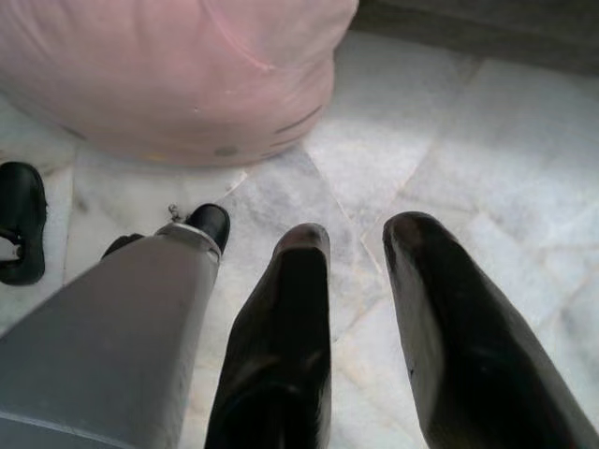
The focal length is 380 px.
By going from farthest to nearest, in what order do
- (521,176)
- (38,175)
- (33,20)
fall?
(521,176) → (38,175) → (33,20)

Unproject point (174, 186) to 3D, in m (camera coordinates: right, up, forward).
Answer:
(-0.202, 0.052, 0.611)

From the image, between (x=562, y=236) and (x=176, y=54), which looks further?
(x=562, y=236)

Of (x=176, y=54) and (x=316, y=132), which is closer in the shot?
(x=176, y=54)

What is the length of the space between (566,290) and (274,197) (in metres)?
0.59

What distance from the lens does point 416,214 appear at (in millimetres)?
91

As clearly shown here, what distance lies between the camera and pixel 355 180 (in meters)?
0.64

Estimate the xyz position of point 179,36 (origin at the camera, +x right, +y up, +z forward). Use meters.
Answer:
(-0.103, 0.156, 0.323)

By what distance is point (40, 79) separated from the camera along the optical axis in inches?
14.80

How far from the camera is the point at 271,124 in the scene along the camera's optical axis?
43.9cm

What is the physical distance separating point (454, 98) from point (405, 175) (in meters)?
0.15

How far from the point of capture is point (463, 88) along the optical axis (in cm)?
64.5

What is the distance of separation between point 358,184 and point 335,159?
5.9 cm

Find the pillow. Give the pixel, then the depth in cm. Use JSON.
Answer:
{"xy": [168, 65], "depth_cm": 34.5}

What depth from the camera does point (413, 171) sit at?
65.5 centimetres

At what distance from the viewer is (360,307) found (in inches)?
25.48

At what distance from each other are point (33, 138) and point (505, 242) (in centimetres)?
81.5

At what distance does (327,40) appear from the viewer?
36.3 centimetres
